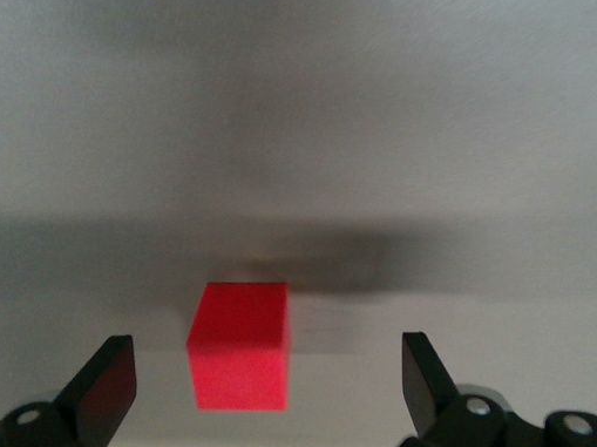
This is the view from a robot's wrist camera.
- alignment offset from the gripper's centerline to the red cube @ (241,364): left: 0.4 inches, down: 0.3 inches
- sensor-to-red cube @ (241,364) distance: 6.5 inches
